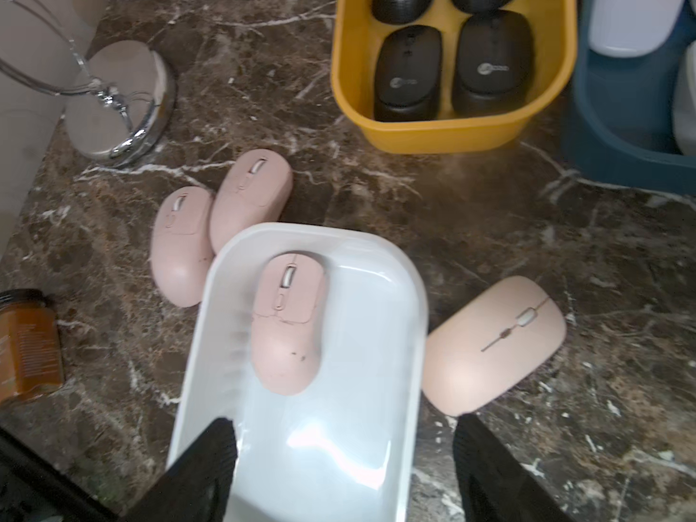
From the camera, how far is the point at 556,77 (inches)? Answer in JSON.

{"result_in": 8.0}

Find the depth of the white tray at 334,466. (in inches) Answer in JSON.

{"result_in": 10.4}

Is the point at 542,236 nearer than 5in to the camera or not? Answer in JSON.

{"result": false}

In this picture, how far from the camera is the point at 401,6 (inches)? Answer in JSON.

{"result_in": 11.2}

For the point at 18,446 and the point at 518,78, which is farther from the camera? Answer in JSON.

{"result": "point at 18,446"}

